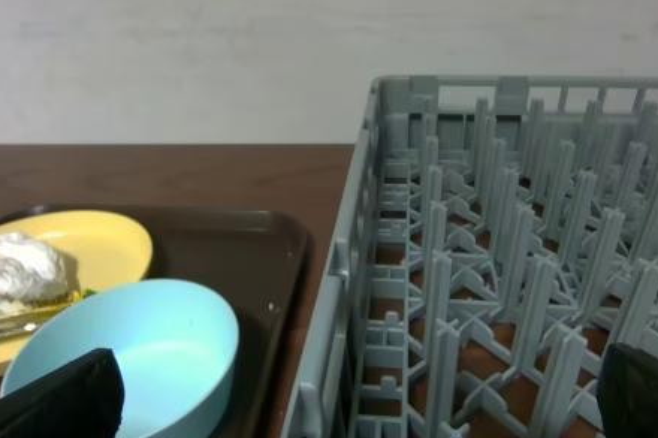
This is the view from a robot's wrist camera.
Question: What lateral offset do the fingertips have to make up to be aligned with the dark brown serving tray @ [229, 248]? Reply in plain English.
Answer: 10.6 cm to the left or so.

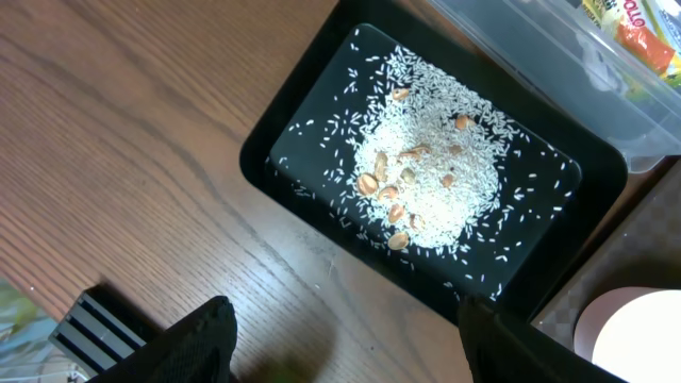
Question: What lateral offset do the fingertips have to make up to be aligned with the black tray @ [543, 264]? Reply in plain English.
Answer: 17.3 cm to the right or so.

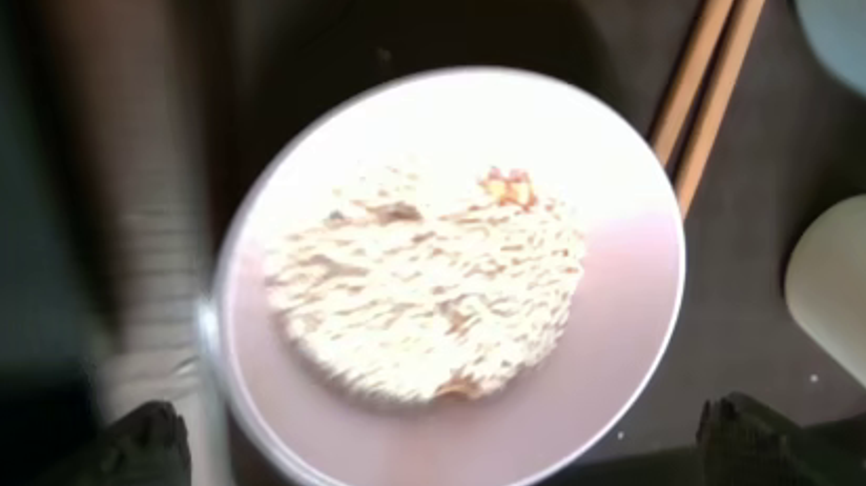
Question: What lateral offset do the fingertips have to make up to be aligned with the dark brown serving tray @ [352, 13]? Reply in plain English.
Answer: 2.3 cm to the left or so.

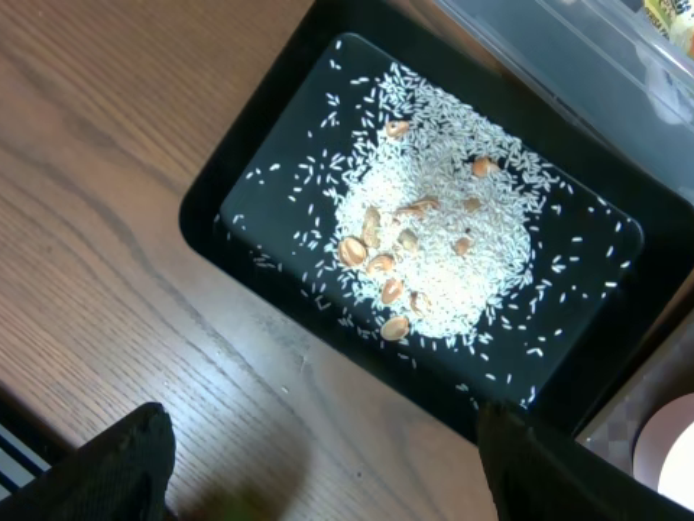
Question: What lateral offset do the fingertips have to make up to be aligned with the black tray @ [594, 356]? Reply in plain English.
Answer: 17.4 cm to the right or so.

